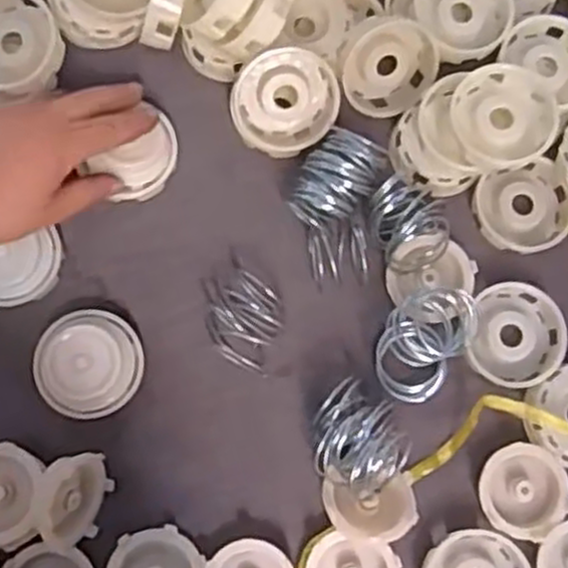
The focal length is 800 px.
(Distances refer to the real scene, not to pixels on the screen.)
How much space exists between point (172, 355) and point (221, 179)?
0.370ft

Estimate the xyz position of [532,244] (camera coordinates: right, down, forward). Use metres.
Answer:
(0.154, -0.025, 0.492)

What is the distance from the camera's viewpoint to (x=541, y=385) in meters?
0.47

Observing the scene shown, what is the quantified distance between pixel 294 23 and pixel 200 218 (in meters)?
0.14

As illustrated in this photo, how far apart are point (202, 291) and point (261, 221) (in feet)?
0.18

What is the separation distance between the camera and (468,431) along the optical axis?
460 mm

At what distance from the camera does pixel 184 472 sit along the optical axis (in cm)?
46.4

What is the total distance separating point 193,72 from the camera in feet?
1.65

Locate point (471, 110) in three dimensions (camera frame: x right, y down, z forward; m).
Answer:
(0.111, -0.103, 0.468)

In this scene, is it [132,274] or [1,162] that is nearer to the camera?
[1,162]

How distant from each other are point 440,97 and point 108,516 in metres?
0.32

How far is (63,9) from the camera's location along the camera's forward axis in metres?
0.47

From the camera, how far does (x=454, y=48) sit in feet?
1.59

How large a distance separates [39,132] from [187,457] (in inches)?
7.85

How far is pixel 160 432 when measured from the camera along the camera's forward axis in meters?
0.47

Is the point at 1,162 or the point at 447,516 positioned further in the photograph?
the point at 447,516

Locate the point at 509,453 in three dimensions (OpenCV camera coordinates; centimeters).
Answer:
(13.0, 9.7, 45.9)

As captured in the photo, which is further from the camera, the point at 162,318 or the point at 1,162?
the point at 162,318

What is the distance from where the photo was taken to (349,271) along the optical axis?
0.48 metres

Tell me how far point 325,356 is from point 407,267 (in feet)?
0.24

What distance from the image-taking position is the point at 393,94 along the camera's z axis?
50.9cm
